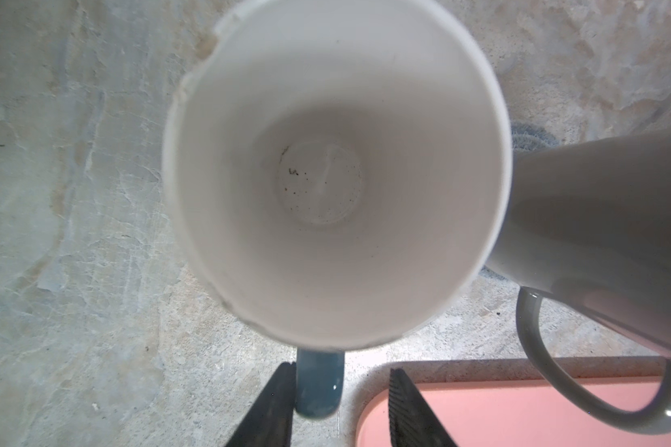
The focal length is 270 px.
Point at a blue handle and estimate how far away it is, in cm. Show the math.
Pixel: (319, 382)
Opposite edges: (296, 383), (341, 385)
Size in the image = √((341 − 296)² + (385 − 383)²) = 45 px
Real size ≈ 1.4 cm
Depth = focal length × real size / size in the image = 270 × 1.4 / 45 = 8.4 cm
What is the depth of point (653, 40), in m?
0.20
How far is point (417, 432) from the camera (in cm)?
6.4
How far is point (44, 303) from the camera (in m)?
0.16
